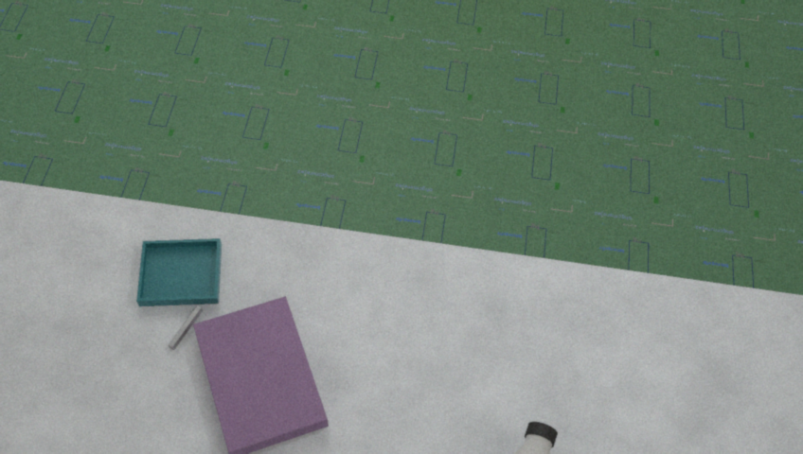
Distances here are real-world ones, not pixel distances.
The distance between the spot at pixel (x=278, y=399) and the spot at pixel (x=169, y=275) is 20cm.
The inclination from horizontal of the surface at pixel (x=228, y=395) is 0 degrees.
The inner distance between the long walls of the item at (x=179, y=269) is 7cm.
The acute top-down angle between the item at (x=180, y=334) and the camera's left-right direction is 62 degrees.
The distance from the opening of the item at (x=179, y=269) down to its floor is 1cm.
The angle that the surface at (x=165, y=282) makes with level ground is 0 degrees.
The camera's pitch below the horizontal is 58 degrees.
